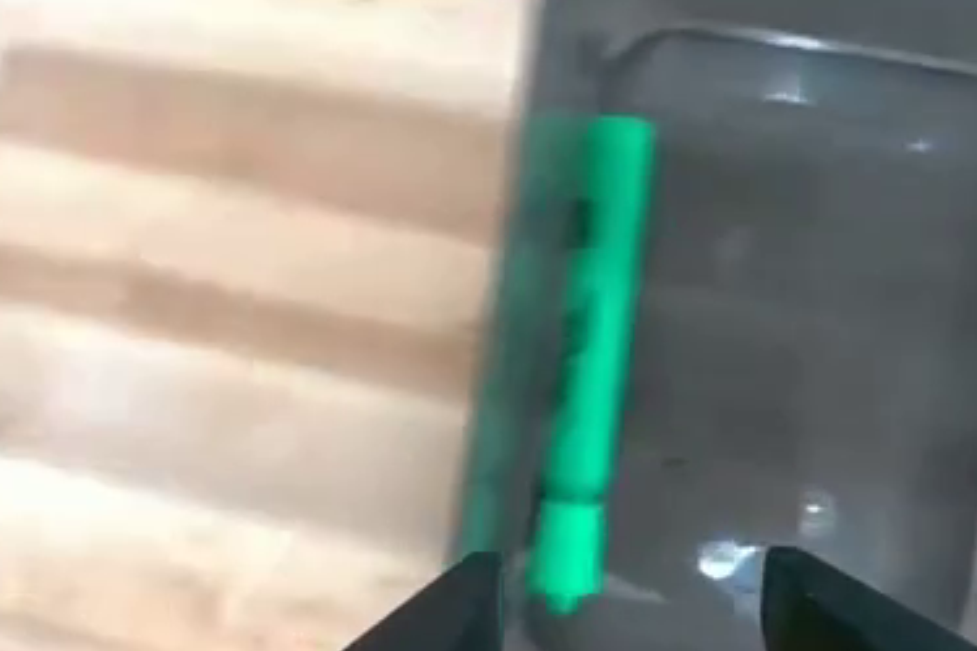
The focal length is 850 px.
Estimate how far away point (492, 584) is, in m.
0.096
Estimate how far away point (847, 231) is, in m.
0.223
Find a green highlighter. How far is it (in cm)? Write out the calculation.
Pixel: (565, 555)
Opposite edges: (560, 613), (623, 115)
Apparent size = √((623 − 560)² + (613 − 115)²) = 502 px
Real size ≈ 12.7 cm
Depth = focal length × real size / apparent size = 850 × 12.7 / 502 = 21.5 cm
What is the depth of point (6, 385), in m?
0.232
